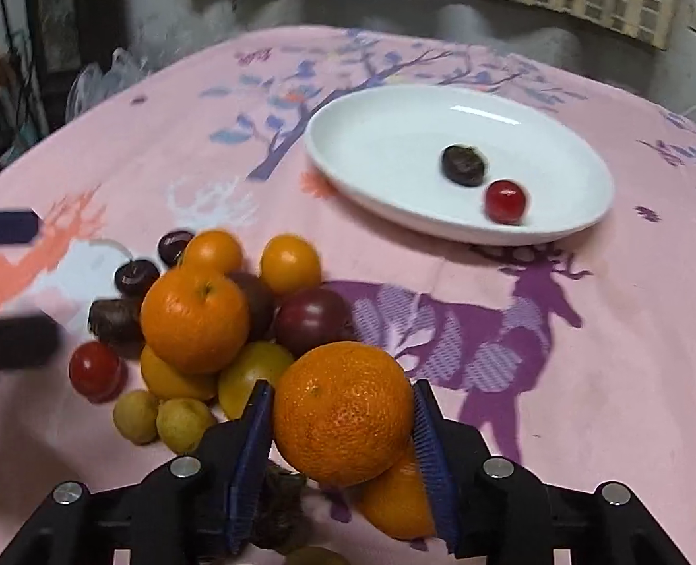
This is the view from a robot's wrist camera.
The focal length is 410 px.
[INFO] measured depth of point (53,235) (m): 0.272
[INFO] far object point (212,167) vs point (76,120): point (76,120)
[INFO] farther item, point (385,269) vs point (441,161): point (441,161)
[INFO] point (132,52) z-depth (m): 1.349
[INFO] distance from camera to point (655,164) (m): 0.363
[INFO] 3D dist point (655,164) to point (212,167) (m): 0.483
